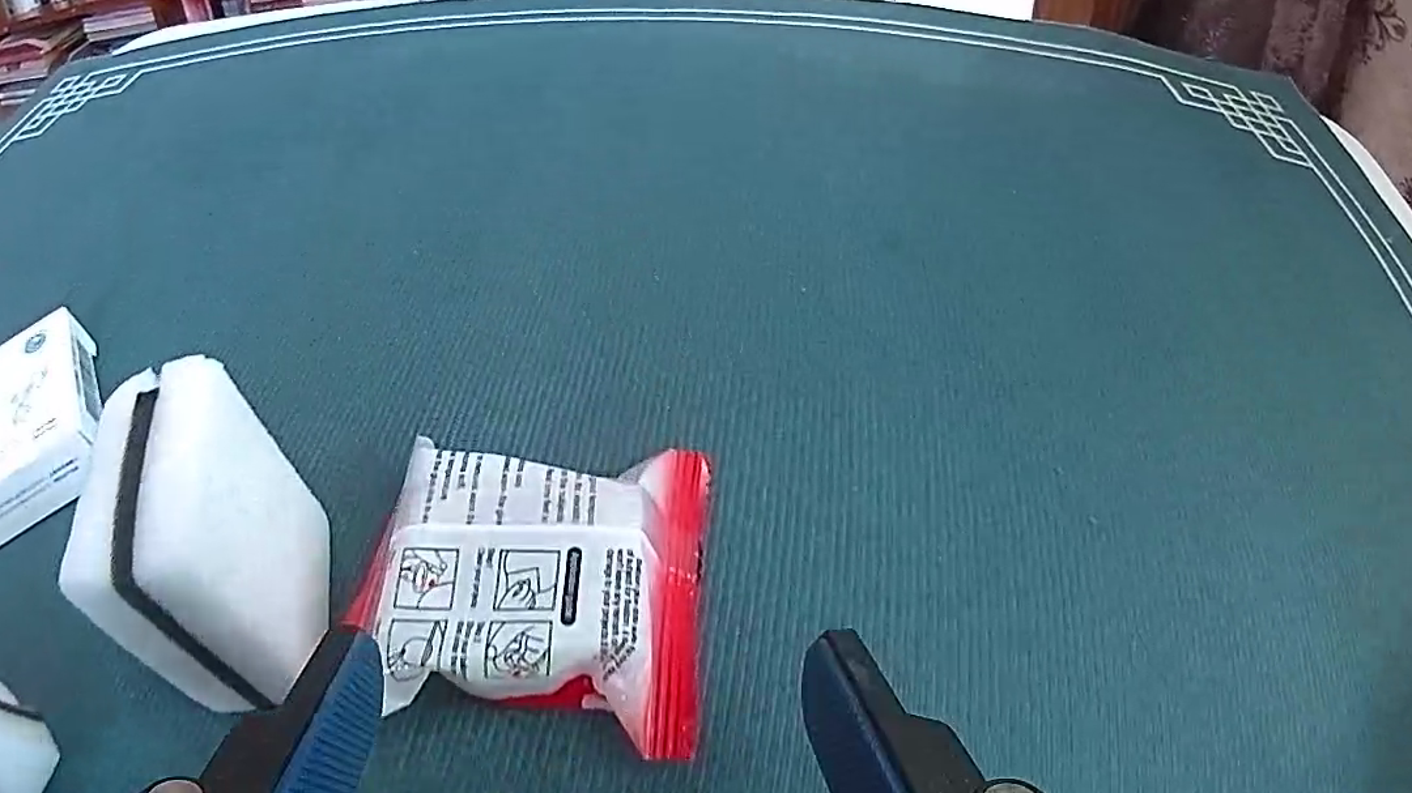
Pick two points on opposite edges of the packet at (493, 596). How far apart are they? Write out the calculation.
True span ≈ 6.4 cm
Endpoints: (361, 590), (700, 606)
Span in the image = √((700 − 361)² + (606 − 590)²) = 339 px
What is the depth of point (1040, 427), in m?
0.177
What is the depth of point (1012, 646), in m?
0.144
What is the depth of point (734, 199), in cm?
24.2
